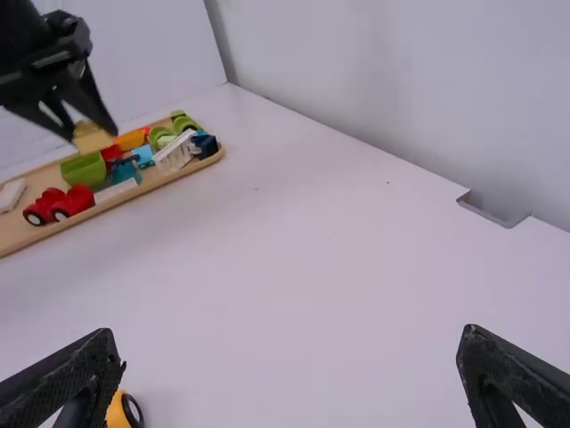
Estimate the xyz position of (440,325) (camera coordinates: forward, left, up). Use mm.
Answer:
(274, -122, -84)

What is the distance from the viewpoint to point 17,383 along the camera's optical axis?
0.065 metres

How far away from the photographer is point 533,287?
28.5cm

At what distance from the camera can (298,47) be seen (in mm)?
610

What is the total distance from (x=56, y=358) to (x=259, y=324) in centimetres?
24.4

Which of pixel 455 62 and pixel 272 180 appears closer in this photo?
pixel 455 62

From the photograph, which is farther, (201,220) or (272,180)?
(272,180)

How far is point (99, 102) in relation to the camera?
33.8 centimetres

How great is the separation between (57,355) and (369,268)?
0.949 ft

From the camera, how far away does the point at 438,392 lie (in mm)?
236

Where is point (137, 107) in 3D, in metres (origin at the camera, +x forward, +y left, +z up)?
(0.829, 0.354, 0.264)

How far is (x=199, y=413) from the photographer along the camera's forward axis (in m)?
0.256

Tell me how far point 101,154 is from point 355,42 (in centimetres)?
45.8

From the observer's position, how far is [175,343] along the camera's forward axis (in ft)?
1.012

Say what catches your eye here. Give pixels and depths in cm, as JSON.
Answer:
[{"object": "wooden tray", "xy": [20, 230], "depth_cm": 51.0}, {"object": "red wheeled vehicles", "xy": [77, 201], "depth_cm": 50.2}]

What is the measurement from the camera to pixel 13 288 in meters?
0.416

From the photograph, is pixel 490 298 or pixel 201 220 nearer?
pixel 490 298

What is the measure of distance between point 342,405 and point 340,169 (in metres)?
0.312
